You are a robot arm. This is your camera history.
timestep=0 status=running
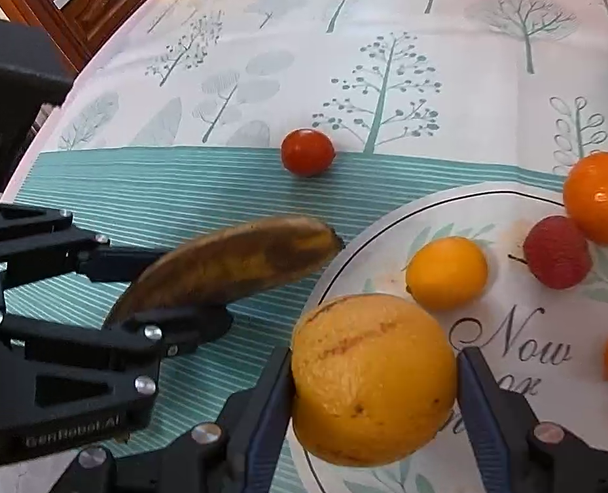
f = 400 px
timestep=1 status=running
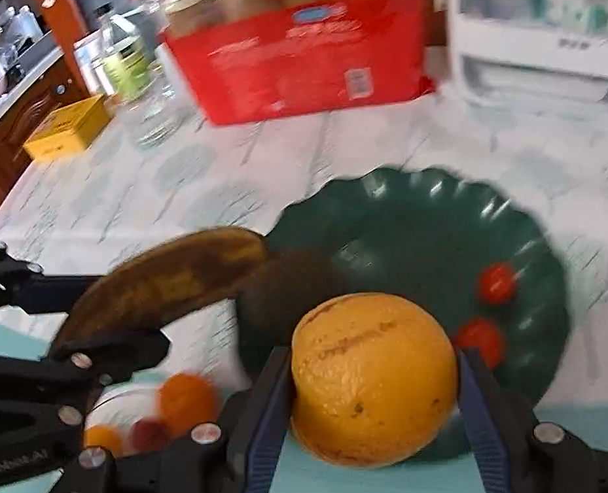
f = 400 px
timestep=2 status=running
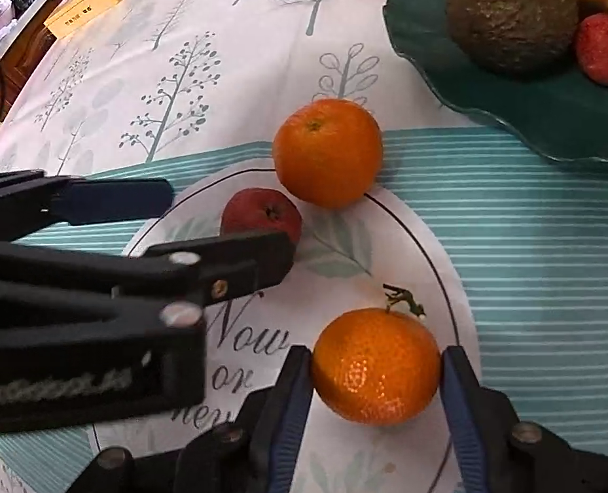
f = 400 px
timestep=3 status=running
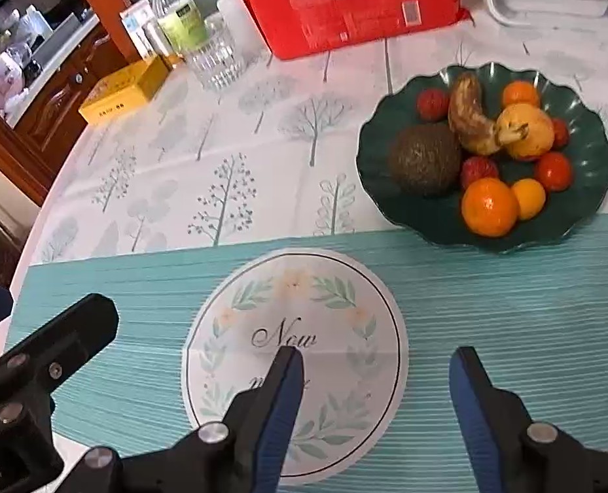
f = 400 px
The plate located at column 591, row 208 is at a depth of 255 mm.
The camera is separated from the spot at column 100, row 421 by 355 mm.
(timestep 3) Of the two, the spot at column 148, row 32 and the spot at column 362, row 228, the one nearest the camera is the spot at column 362, row 228.
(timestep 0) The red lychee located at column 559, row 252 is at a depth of 144 mm.
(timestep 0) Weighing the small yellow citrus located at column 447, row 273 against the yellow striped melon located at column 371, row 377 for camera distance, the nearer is the yellow striped melon.
